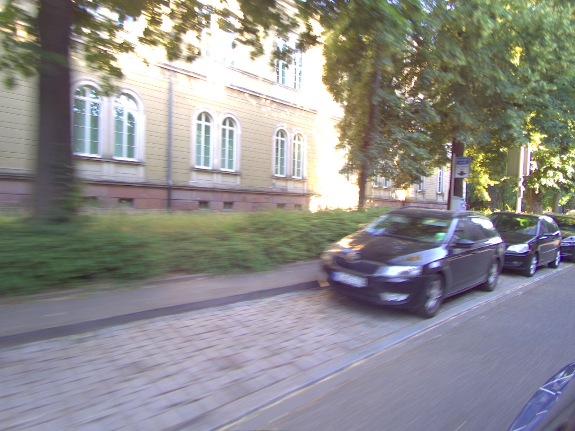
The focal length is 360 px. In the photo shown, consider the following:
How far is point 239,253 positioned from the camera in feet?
20.7

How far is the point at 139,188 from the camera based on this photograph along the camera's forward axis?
57.7 feet

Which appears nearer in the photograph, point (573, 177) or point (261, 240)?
point (261, 240)

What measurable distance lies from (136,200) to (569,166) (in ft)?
83.4

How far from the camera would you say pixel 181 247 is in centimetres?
621

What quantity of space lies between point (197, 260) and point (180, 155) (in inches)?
572

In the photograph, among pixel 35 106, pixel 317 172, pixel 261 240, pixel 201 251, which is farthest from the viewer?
pixel 317 172

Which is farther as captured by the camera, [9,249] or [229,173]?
[229,173]

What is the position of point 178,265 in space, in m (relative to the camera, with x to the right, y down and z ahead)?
(-1.84, 0.80, 5.87)

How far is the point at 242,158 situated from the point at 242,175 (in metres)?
1.01

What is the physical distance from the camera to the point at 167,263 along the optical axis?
18.2 feet

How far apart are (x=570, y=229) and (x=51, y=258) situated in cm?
1464

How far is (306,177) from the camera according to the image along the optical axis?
2664 centimetres

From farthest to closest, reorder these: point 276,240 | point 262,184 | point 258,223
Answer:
point 262,184 > point 258,223 > point 276,240

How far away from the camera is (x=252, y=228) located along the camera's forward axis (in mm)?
7708

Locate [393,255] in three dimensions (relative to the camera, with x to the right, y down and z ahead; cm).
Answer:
(144, 53, 499)

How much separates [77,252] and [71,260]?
18 centimetres

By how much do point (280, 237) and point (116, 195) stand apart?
12707mm

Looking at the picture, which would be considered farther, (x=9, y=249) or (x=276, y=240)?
(x=276, y=240)

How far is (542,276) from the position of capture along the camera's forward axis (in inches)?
350

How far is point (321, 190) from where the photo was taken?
28.0 m

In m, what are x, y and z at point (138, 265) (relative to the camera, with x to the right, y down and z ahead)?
(-2.15, 0.69, 5.01)

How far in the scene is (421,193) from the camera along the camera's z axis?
39024 mm
